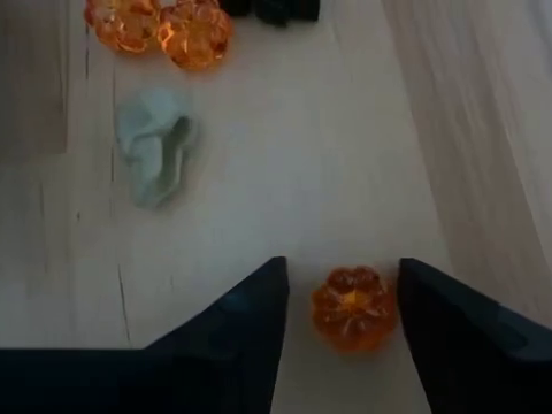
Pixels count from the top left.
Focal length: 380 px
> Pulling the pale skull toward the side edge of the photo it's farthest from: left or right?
right
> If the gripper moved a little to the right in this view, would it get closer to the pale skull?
no
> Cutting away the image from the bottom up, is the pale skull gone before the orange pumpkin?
no
